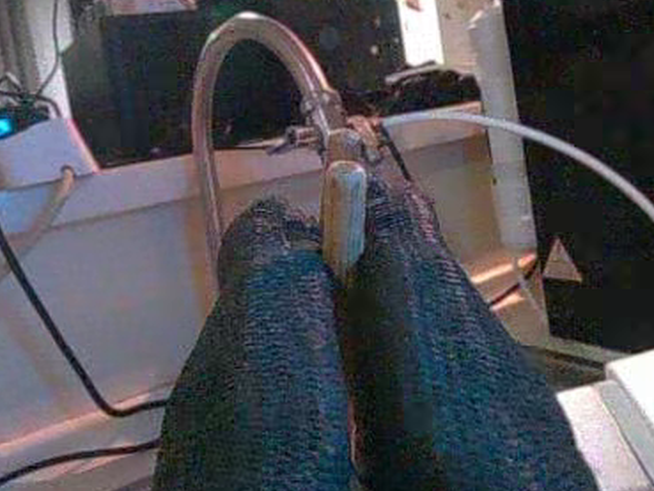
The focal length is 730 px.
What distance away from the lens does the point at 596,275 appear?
649 millimetres

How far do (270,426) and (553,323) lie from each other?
2.230 ft

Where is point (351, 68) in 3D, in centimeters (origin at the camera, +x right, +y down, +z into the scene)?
(2.5, -18.1, 72.2)

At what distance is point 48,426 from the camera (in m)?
0.550

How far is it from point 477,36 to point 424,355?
67.9cm

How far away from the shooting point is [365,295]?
0.262 feet

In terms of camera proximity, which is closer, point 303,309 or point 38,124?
point 303,309

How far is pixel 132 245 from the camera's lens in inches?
22.33

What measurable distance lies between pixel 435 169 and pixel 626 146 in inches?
9.20

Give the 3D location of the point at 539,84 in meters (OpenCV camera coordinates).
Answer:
(0.189, -0.144, 0.643)

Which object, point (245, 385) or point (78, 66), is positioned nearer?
point (245, 385)

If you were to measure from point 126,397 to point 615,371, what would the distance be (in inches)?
19.73

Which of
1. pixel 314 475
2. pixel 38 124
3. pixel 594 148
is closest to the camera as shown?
pixel 314 475

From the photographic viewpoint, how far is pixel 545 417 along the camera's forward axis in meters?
0.065

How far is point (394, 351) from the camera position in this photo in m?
0.070

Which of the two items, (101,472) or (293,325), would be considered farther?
(101,472)

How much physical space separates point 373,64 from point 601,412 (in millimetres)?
650

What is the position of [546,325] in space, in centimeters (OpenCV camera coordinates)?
(21.3, 7.7, 73.0)

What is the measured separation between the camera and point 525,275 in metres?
0.748

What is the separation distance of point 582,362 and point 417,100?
0.325 meters

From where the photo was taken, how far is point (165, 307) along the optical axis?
0.591 m

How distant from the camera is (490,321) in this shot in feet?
0.242

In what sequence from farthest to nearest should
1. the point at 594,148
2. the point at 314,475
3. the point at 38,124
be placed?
the point at 594,148 → the point at 38,124 → the point at 314,475
